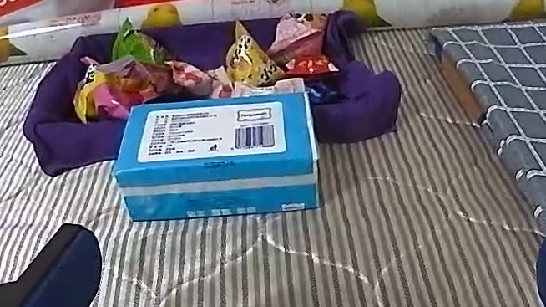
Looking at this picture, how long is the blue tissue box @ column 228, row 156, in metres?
0.155 metres
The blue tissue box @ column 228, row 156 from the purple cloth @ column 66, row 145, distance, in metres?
0.183 metres
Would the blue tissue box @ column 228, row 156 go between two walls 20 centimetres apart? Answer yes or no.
yes
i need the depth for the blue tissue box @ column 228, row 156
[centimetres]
37.4 centimetres
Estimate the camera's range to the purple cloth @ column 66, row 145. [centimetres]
43.9 centimetres
